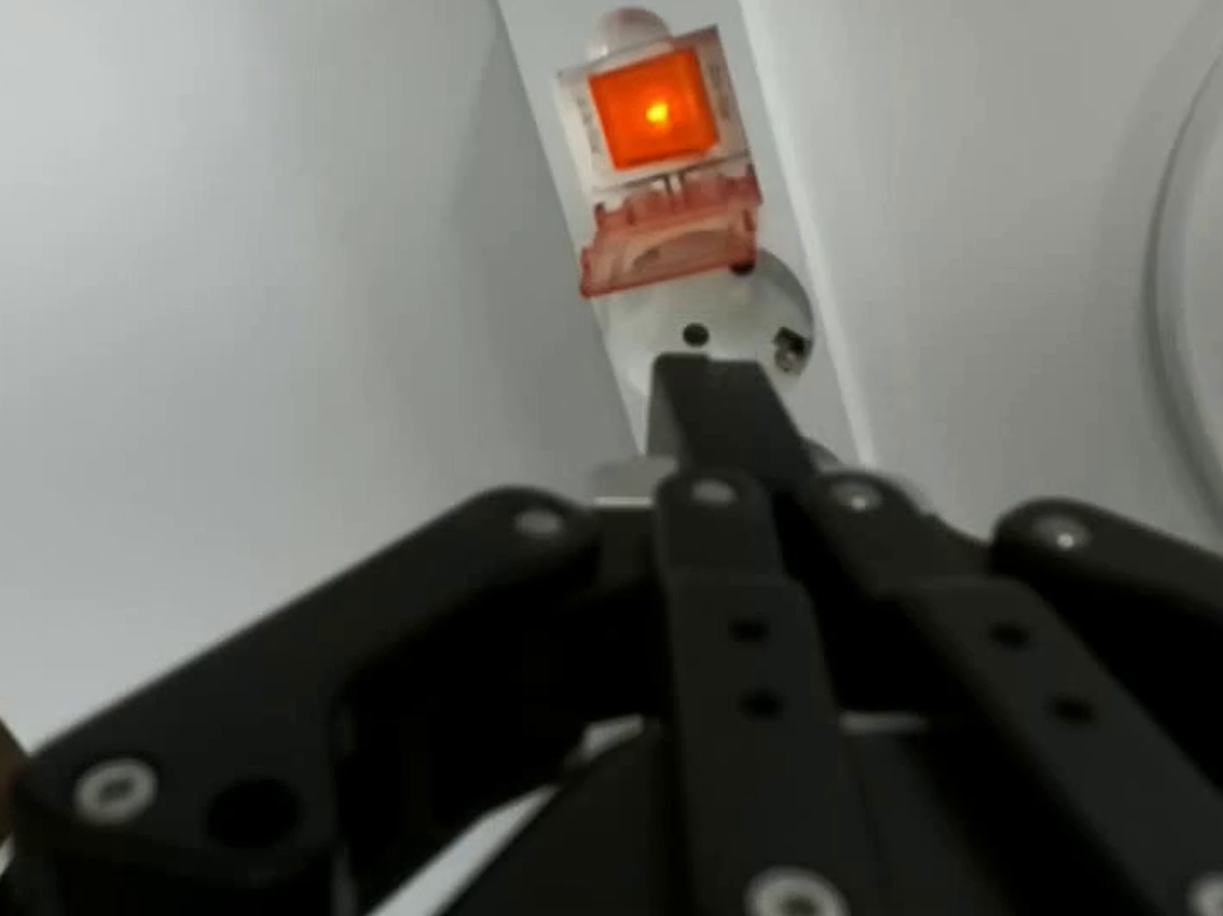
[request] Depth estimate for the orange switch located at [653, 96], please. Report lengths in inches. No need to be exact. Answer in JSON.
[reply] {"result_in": 9}
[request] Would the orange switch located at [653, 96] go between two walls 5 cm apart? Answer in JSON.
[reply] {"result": true}
